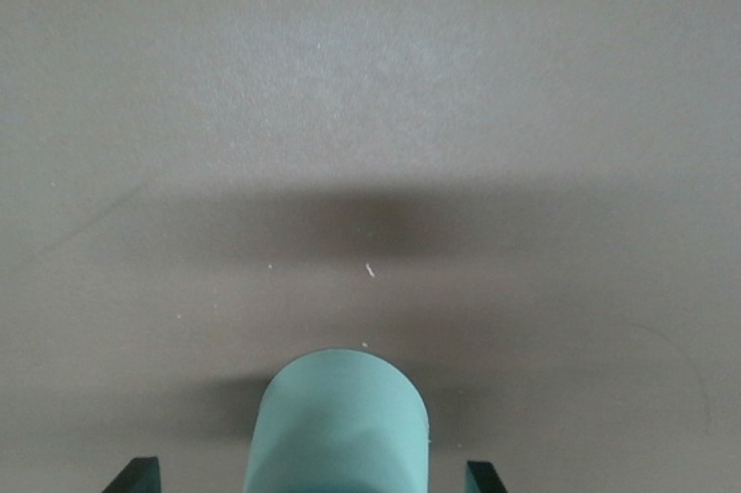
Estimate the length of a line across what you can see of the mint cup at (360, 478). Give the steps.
Physical size ≈ 6.1 cm
Endpoints: (246, 474), (427, 481)
Size in pixels = sqrt((427 - 246)^2 + (481 - 474)^2) = 181 px
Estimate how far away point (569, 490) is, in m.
0.232
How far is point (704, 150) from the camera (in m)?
0.195
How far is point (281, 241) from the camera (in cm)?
20.8
